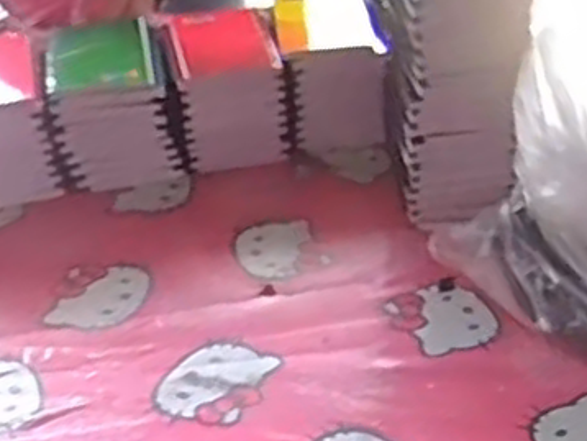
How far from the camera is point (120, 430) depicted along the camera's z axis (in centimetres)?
68.9

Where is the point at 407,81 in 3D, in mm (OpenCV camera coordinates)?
(89, -107, 828)

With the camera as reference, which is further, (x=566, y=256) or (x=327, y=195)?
(x=327, y=195)

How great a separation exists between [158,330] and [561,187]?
0.994 ft

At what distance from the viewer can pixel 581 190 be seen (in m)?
0.703

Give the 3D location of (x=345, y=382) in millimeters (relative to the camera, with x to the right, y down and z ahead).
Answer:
(35, 110, 713)

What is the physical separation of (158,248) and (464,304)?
256 millimetres

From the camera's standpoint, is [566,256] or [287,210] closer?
[566,256]

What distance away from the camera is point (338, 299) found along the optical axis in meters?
0.800

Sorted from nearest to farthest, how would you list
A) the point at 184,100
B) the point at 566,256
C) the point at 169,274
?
the point at 566,256, the point at 169,274, the point at 184,100

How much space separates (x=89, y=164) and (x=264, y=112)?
154 mm

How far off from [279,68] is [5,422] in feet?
1.263

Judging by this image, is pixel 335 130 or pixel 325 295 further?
pixel 335 130

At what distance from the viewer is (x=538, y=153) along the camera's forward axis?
718mm

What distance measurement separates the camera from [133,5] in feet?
4.040

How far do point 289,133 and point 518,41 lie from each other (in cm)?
24.0

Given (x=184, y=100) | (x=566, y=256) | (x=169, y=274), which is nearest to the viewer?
(x=566, y=256)

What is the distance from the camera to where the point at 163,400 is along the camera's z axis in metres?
0.714

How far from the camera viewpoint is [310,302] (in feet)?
2.620

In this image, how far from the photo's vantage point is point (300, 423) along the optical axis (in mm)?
685

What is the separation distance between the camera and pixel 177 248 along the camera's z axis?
86.4cm

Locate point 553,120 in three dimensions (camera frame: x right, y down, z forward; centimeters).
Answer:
(18.0, -7.0, 72.7)
